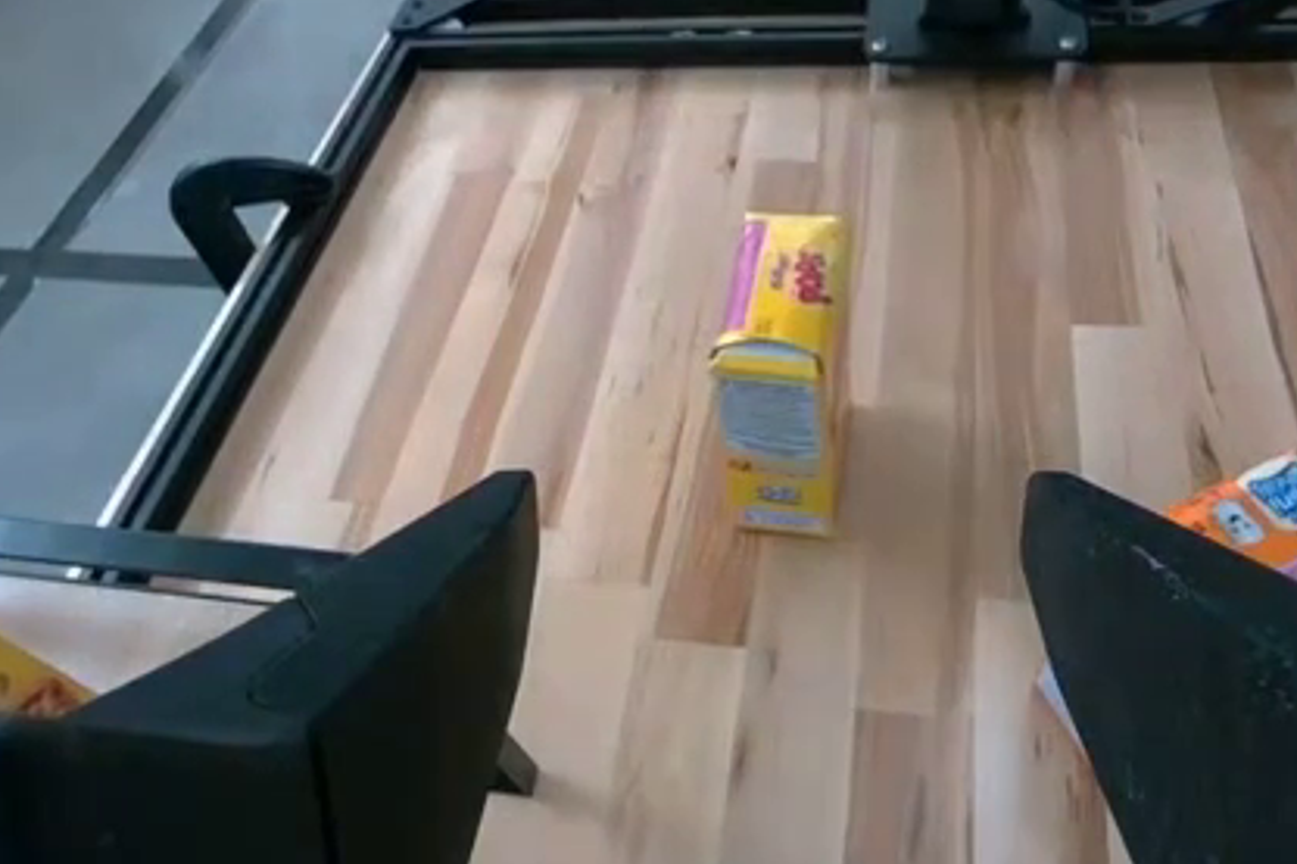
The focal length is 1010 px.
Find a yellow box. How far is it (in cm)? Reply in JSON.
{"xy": [774, 357], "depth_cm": 33.8}
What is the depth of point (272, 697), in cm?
6.0
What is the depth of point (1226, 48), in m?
0.583
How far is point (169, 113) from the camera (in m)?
2.286
